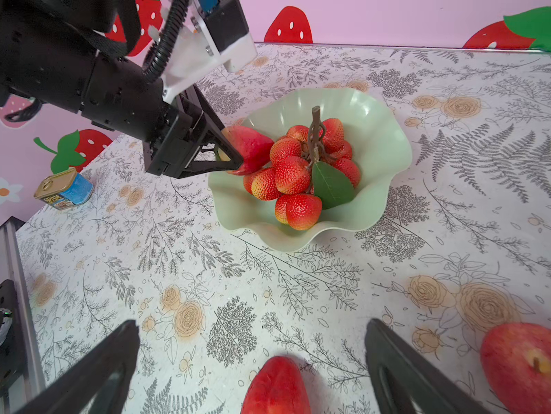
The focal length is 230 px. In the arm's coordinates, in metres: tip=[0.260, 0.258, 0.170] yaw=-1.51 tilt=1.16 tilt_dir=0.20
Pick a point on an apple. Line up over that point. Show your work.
Apple: at (523, 360)
Going straight down, the gripper lands at: (305, 368)
Error right in the image ≈ 0.142 m
Error up in the image ≈ -0.004 m
Image right, in the arm's axes = (cos(yaw), sin(yaw)) = (cos(-1.51), sin(-1.51)) = (0.061, -0.998)
Image up, in the arm's axes = (-sin(yaw), cos(yaw)) = (0.998, 0.061)
Move = error right · image right + error up · image up = 0.142 · (0.061, -0.998) + (-0.004) · (0.998, 0.061) = (0.005, -0.142) m
New position = tip + move = (0.260, 0.258) + (0.005, -0.142) = (0.265, 0.116) m
Distance to move = √(0.005² + (-0.142)²) = 0.142 m
Lined up to begin with (within 0.02 m)? 0.142 ≥ 0.02, so no
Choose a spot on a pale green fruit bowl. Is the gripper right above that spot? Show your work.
Pale green fruit bowl: at (376, 137)
Going straight down, the gripper lands at: (305, 368)
Error right in the image ≈ 0.120 m
Error up in the image ≈ 0.198 m
Image right, in the arm's axes = (cos(yaw), sin(yaw)) = (cos(-1.51), sin(-1.51)) = (0.061, -0.998)
Image up, in the arm's axes = (-sin(yaw), cos(yaw)) = (0.998, 0.061)
Move = error right · image right + error up · image up = 0.120 · (0.061, -0.998) + 0.198 · (0.998, 0.061) = (0.205, -0.108) m
New position = tip + move = (0.260, 0.258) + (0.205, -0.108) = (0.465, 0.150) m
Distance to move = √(0.205² + (-0.108)²) = 0.232 m
Lined up (within 0.02 m)? 0.232 ≥ 0.02, so no
